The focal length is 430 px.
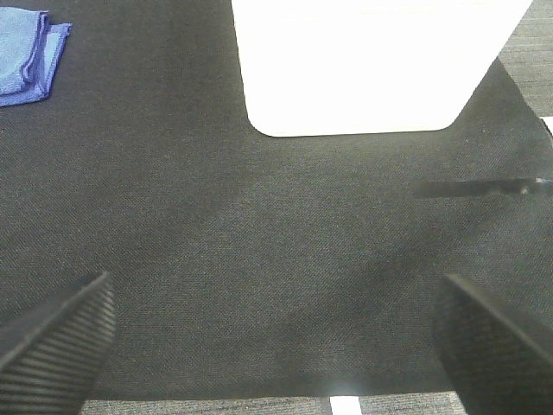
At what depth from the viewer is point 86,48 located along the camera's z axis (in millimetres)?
525

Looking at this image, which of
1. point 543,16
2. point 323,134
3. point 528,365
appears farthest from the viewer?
point 543,16

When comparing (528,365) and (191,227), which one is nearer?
(528,365)

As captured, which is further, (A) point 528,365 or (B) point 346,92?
(B) point 346,92

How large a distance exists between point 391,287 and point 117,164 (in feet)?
0.919

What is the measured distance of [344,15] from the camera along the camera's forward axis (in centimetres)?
31.2

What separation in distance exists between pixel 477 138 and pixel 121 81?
1.280 ft

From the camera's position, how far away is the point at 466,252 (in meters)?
0.370

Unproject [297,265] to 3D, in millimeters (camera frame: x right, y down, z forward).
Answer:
(18, 62, 364)

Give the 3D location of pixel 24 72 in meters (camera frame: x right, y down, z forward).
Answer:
(-0.259, -0.124, 0.449)

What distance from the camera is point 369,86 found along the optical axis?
383 mm

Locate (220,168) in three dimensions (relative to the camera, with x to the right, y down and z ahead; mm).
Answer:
(-55, -24, 424)

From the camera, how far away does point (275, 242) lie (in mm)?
377

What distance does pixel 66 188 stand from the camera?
40.8 cm

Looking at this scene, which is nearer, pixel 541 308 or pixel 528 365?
pixel 528 365

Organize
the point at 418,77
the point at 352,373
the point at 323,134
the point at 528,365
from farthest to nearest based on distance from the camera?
the point at 323,134 → the point at 418,77 → the point at 352,373 → the point at 528,365

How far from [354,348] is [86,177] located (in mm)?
288

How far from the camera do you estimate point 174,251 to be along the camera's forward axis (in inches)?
14.67

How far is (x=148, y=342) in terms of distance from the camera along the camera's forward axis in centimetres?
32.9

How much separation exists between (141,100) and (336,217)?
25.2cm

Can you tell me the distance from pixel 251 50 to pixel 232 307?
0.203 m

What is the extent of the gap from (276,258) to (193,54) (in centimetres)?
28.9

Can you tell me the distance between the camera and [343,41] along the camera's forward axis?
334 mm
